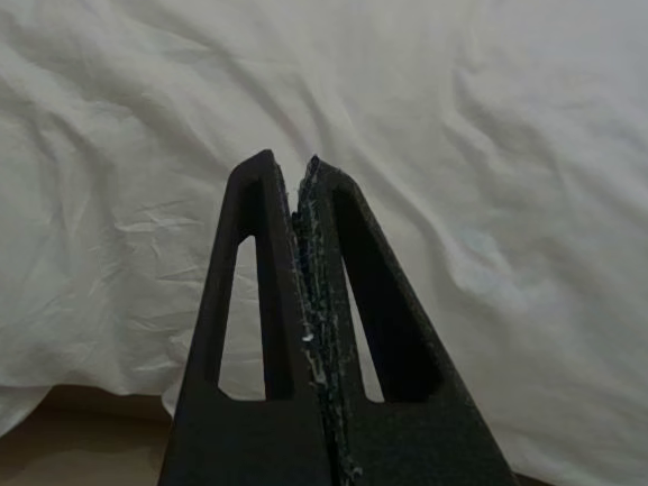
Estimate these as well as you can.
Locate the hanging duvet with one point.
x=242, y=30
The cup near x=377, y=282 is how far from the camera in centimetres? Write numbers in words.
not in frame
